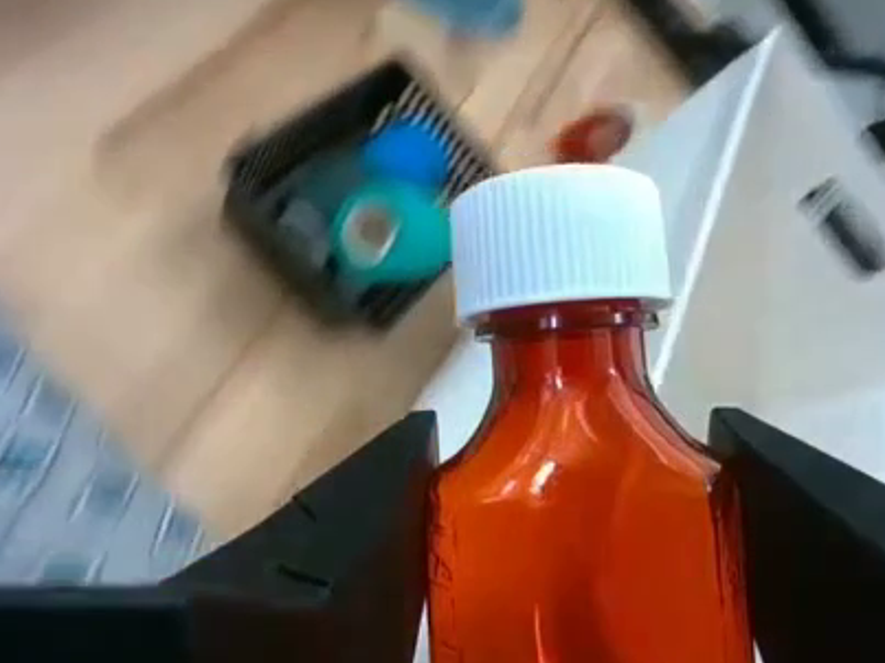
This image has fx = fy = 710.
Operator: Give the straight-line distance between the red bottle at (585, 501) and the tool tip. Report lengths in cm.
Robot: 2.8 cm.
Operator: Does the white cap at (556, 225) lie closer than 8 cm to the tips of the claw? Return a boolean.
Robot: True
